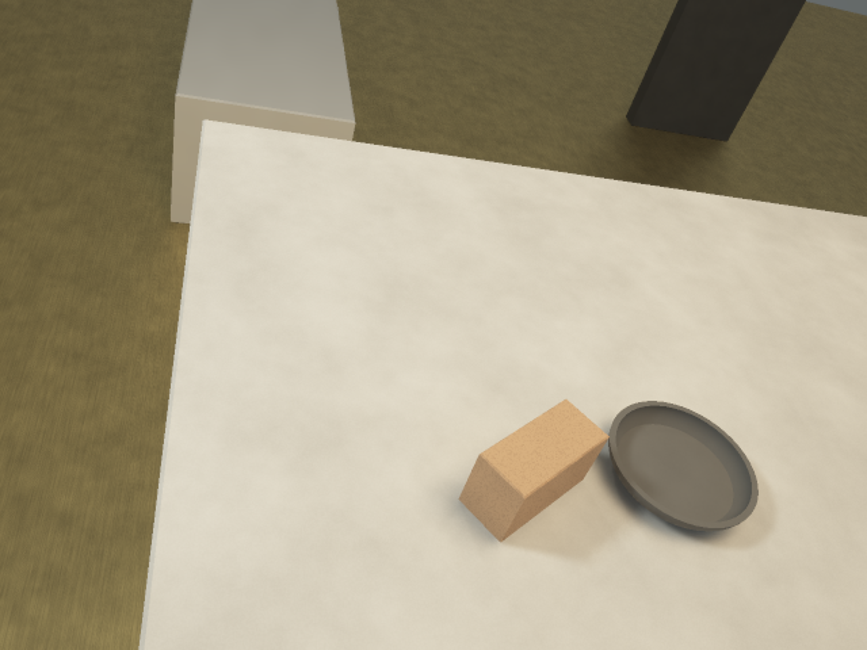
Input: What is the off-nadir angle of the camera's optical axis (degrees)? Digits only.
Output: 50
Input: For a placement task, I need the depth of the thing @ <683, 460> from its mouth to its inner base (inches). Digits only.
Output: 0.4
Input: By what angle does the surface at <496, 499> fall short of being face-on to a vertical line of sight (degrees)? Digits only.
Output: 90
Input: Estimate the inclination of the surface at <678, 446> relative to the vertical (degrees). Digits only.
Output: 90
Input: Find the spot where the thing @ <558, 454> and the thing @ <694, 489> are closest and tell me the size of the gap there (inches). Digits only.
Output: 0.6
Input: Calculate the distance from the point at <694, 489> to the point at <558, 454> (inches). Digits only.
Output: 3.9
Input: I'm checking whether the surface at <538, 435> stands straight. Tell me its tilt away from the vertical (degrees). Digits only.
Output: 90
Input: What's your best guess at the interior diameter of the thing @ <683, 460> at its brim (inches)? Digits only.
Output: 3.0
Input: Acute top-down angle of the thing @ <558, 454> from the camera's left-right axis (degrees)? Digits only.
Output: 43
